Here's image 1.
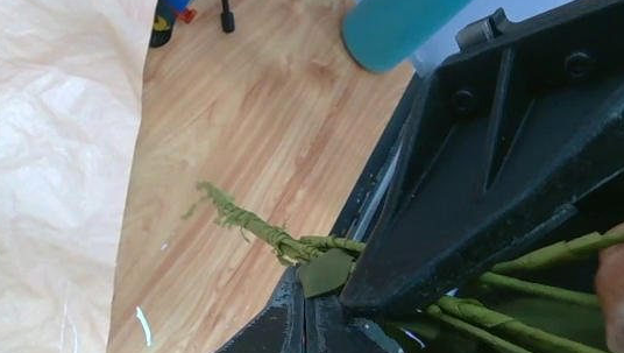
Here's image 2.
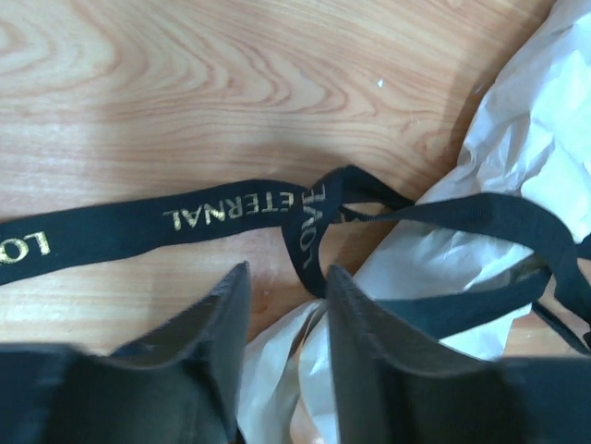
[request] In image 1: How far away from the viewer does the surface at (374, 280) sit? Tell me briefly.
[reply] Around 0.106 m.
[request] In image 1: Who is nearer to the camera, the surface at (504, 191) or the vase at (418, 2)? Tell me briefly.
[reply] The closer one is the surface at (504, 191).
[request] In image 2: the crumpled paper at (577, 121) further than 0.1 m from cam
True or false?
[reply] true
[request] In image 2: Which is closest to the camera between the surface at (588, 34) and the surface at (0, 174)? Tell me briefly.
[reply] Pretty sure it's the surface at (0, 174).
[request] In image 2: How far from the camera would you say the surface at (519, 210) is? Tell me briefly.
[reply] I'd estimate 0.181 m.
